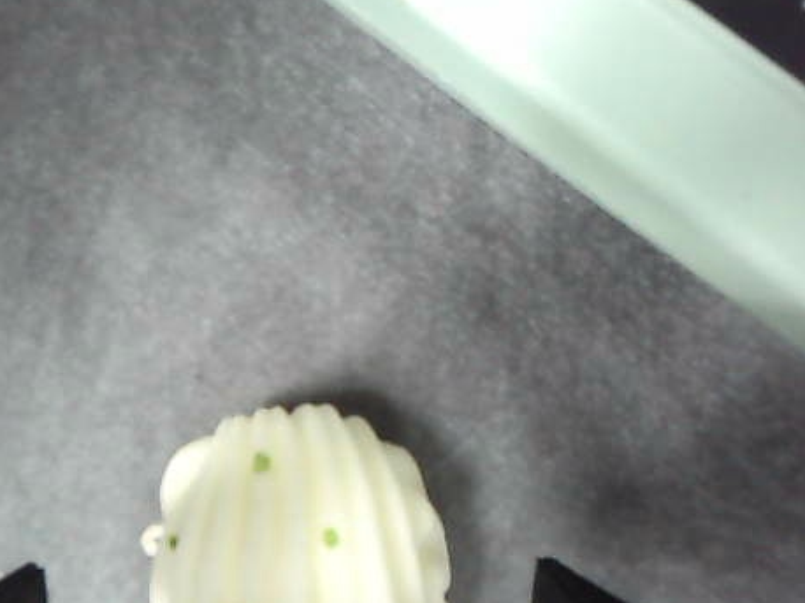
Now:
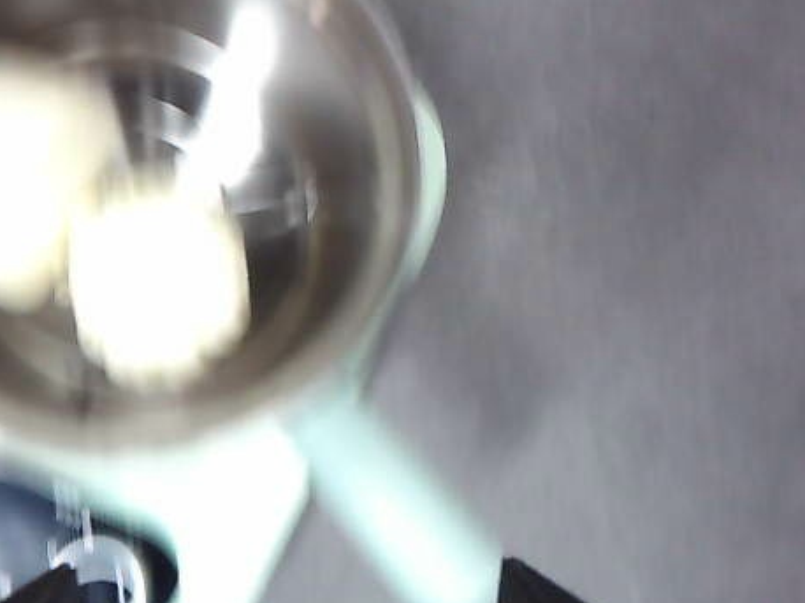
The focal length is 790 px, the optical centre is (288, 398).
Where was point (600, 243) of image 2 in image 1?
out of view
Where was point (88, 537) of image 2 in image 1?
out of view
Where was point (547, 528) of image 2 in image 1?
out of view
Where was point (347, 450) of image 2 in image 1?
out of view
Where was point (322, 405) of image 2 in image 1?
out of view
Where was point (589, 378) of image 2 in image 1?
out of view
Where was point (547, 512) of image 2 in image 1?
out of view
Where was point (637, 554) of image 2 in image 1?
out of view
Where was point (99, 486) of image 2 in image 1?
out of view
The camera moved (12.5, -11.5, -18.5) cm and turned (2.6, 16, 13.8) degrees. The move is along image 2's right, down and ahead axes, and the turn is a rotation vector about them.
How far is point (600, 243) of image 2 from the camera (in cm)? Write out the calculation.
Same point in image 1: out of view, so can't triangulate
Estimated depth ≈ 34.8 cm
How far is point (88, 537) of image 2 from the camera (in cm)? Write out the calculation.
Same point in image 1: out of view, so can't triangulate
Estimated depth ≈ 27.3 cm
